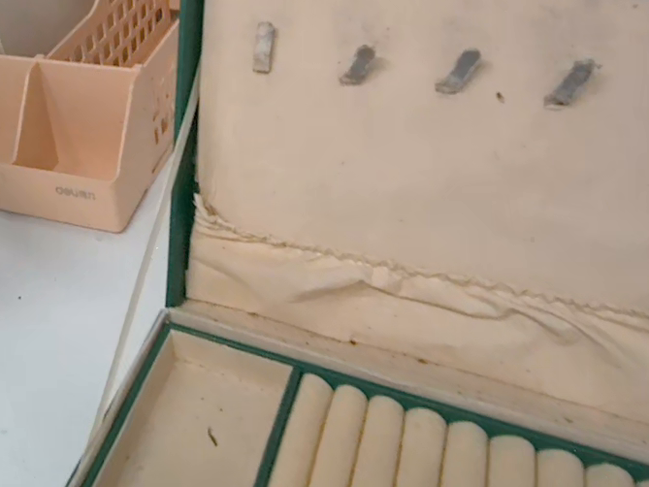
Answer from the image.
What is the depth value of pixel [64, 10]? Tell me briefly.

Around 20.2 in.

What is the depth value of pixel [632, 72]? Tell me briefly.

Around 11.3 in.

What is the depth value of pixel [390, 2]? Tell me briefly.

Around 11.4 in.

What is the depth value of pixel [292, 291]? Tell me briefly.

Around 12.8 in.

What is the depth value of pixel [195, 349]? Tell me briefly.

Around 12.6 in.

What is the depth value of pixel [163, 73]? Tell me briefly.

Around 19.0 in.

